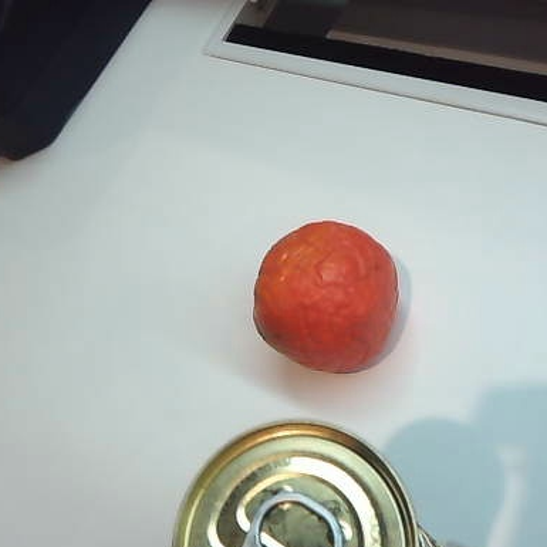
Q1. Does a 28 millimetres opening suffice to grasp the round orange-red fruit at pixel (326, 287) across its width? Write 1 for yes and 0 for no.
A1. 0

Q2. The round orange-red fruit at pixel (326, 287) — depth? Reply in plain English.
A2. Relative to the camera, the round orange-red fruit at pixel (326, 287) sits at a depth of 29.2 centimetres.

